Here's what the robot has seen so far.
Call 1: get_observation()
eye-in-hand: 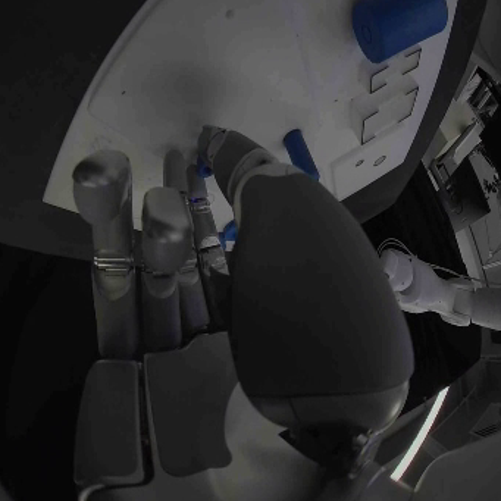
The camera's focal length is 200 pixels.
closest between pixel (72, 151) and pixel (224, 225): pixel (72, 151)
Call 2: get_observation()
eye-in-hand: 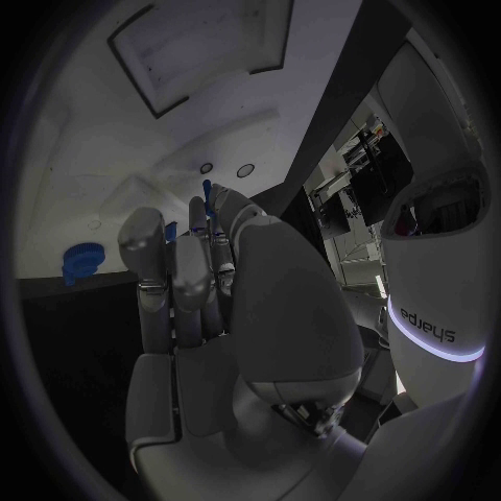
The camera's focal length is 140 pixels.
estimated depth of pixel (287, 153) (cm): 17.3
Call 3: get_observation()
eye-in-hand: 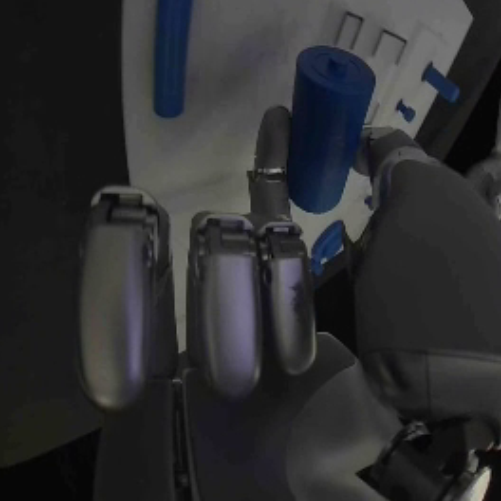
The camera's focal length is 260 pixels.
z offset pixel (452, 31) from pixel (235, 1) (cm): 9.2
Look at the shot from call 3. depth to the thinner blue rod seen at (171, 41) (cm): 8.5
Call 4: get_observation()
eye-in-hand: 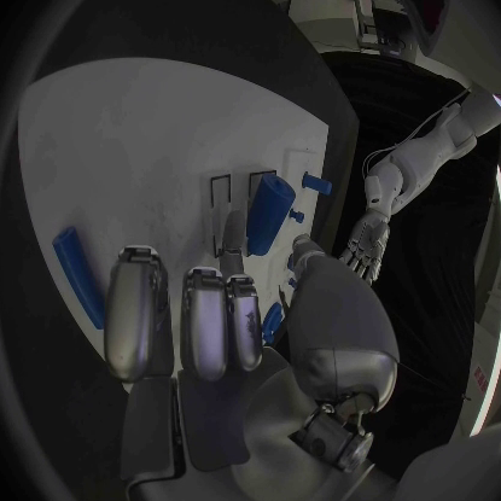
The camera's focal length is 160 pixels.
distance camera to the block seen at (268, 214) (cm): 14.0
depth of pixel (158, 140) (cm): 8.8
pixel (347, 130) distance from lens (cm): 37.5
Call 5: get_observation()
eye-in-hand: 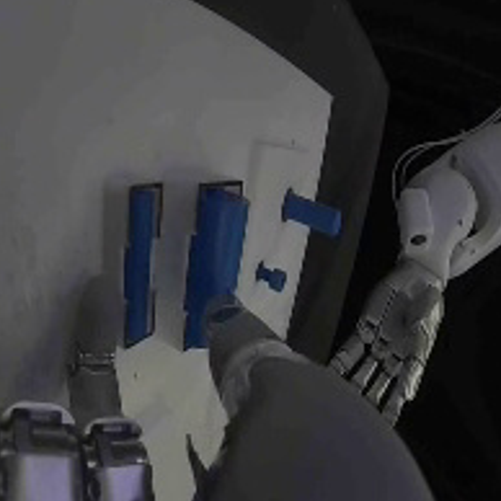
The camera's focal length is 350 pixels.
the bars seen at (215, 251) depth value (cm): 16.3
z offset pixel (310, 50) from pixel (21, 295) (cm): 19.7
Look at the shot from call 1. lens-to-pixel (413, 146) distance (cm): 27.4
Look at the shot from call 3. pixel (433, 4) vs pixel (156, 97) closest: pixel (156, 97)
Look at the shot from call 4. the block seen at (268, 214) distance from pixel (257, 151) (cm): 5.9
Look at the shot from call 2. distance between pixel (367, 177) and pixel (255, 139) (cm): 119.9
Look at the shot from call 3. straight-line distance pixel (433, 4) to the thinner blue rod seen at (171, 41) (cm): 24.3
